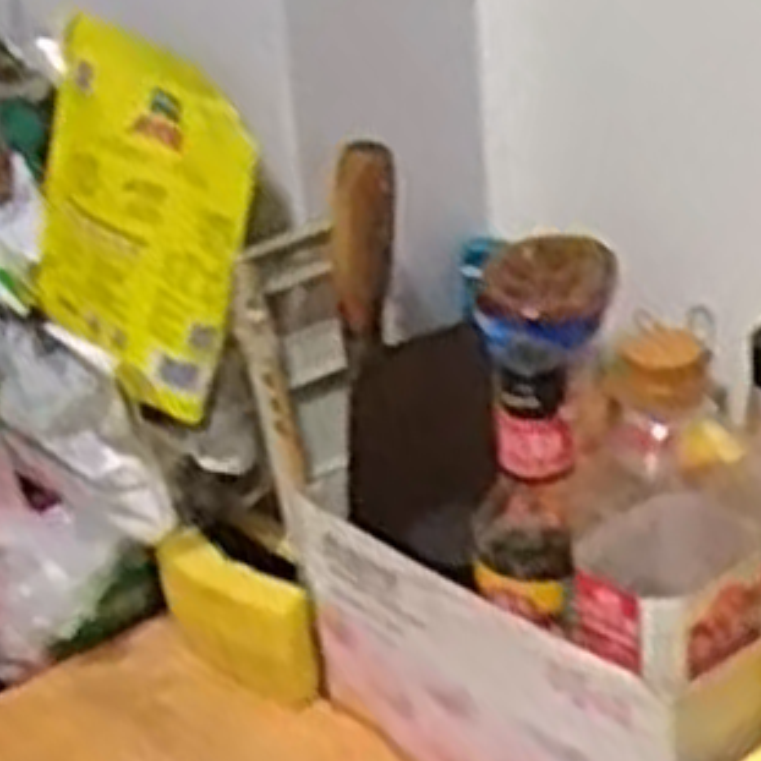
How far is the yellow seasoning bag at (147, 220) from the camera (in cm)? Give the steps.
Opposite edges: (168, 50), (129, 399)
Actual span ≈ 18.2 cm
Span in pixels = √((168 − 129)² + (399 − 50)²) = 351 px
Focal length ≈ 1890 px
Depth = focal length × actual span / span in pixels = 1890 × 18.2 / 351 = 98.0 cm
